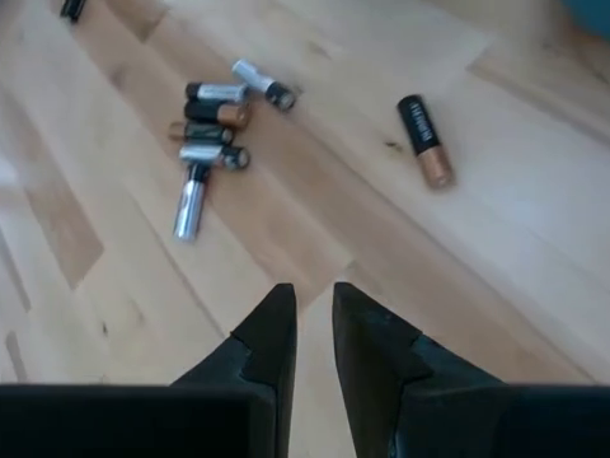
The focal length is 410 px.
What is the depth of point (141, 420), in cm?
3.6
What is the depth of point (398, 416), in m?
0.061
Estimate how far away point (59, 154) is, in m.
0.371
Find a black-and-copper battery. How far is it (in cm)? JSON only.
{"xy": [431, 153], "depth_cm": 19.9}
